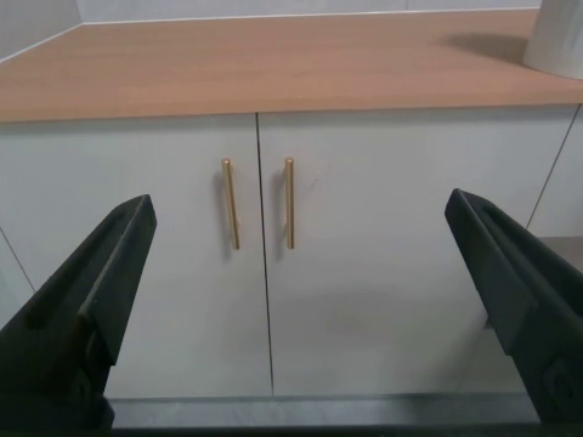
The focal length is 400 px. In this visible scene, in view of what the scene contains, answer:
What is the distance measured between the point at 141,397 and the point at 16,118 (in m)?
0.65

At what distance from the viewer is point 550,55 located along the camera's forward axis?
1.662 feet

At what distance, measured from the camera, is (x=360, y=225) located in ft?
1.93

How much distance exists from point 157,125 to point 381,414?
2.681ft

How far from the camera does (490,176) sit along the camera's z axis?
551mm

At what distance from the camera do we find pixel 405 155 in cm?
52.3

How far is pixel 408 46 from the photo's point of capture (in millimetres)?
670

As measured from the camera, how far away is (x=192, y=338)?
0.73 m

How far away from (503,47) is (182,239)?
583 mm

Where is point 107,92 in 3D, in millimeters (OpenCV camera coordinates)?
(-234, -160, 493)

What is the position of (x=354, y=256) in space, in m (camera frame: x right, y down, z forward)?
(0.098, 0.060, 0.628)

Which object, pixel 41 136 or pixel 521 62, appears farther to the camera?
pixel 521 62

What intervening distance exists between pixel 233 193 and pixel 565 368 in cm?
45.7

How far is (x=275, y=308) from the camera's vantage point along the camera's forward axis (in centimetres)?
69.5

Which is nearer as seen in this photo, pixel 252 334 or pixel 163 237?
pixel 163 237

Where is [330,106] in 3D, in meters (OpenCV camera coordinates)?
(0.046, -0.131, 0.466)

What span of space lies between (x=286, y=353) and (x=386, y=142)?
46.9 cm

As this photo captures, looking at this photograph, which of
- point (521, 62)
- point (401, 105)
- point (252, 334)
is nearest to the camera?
point (401, 105)

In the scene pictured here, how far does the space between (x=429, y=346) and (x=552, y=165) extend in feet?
1.33

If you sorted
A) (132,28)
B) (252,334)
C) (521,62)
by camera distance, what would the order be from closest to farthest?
(521,62)
(252,334)
(132,28)

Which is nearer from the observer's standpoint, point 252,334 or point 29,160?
point 29,160

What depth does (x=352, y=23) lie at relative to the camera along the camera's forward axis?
846 millimetres

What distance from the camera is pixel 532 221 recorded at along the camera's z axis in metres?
0.60
